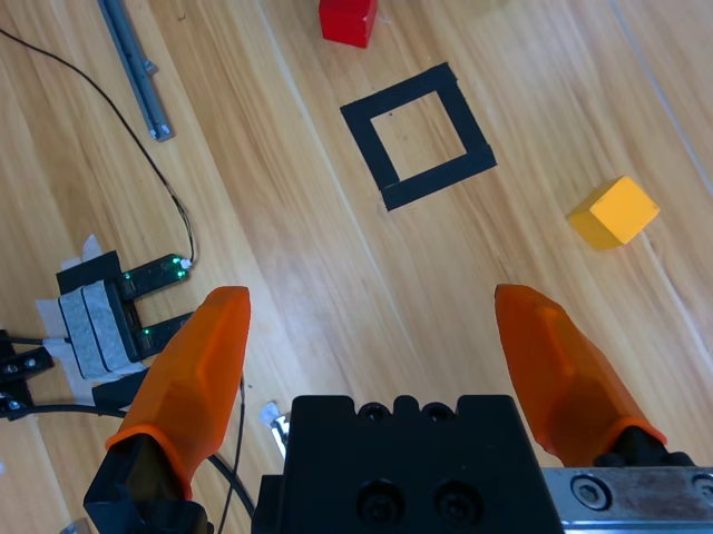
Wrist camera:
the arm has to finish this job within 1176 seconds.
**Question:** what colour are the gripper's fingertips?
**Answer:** orange

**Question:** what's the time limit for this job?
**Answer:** 1176 seconds

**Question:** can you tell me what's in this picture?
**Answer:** a gripper with two orange fingers is over a wooden surface with a red block, a yellow block, a black square outline and some wired electronics.

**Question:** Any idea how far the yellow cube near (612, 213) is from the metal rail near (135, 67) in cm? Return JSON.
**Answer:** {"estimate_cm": 40.9}

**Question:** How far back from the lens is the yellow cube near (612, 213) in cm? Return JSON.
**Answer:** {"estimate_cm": 32.7}

